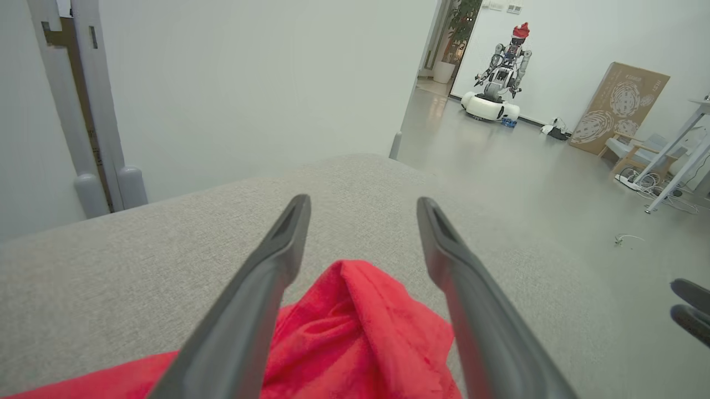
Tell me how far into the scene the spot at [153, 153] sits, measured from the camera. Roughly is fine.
Roughly 58 cm
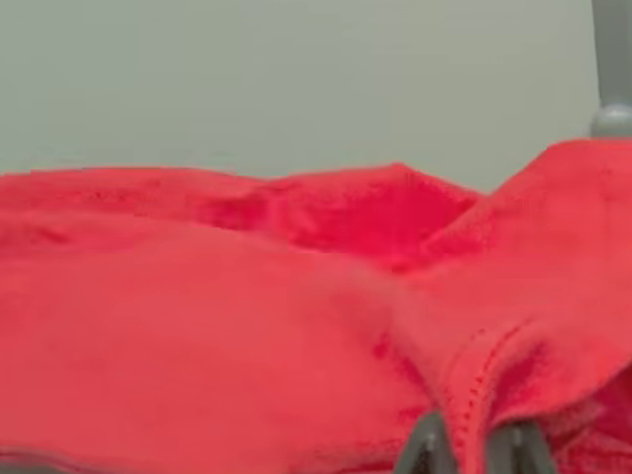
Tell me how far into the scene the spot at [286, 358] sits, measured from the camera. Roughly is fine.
Roughly 17 cm
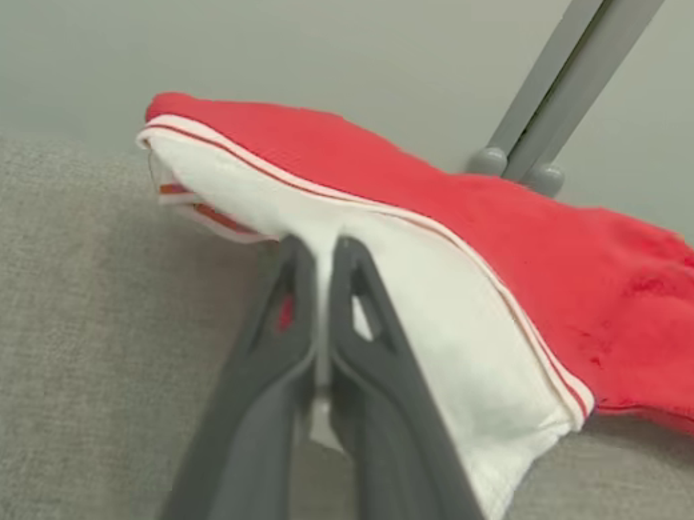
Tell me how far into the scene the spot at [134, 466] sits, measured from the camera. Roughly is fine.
Roughly 17 cm
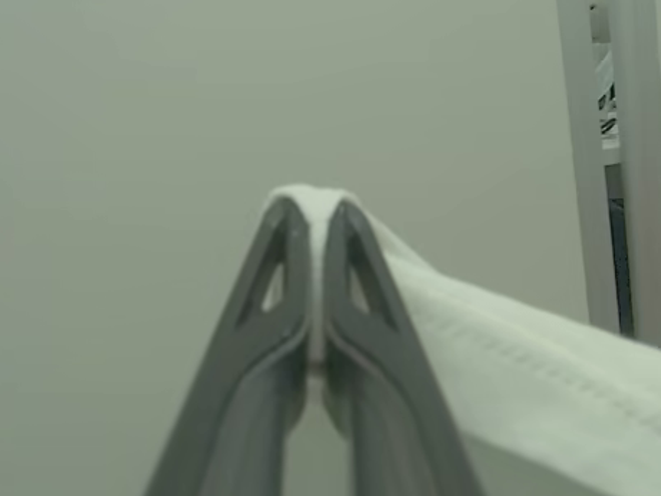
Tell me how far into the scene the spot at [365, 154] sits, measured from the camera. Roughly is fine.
Roughly 60 cm
